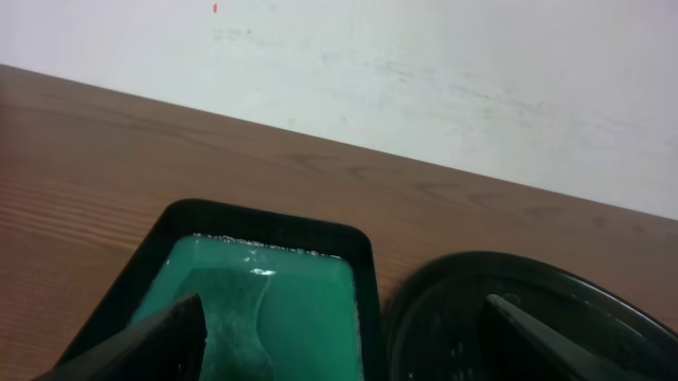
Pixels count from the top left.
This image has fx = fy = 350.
estimated depth of the point at [269, 366]	236 millimetres
estimated depth of the point at [164, 197]	382 millimetres
estimated depth of the point at [54, 36]	532 millimetres
estimated depth of the point at [95, 171]	392 millimetres
estimated depth of the point at [546, 44]	558 millimetres
estimated depth of the point at [206, 158]	471 millimetres
